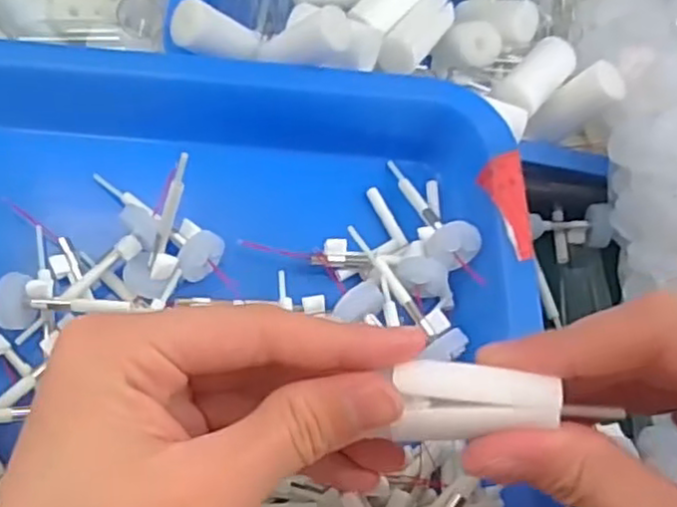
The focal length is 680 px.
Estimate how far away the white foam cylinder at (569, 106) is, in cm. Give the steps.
Endpoints: (527, 138), (619, 71)
Physical span ≈ 5.1 cm
Span in the image = √((619 − 527)² + (138 − 71)²) = 114 px
Depth = focal length × physical span / span in the image = 680 × 5.1 / 114 = 30.4 cm
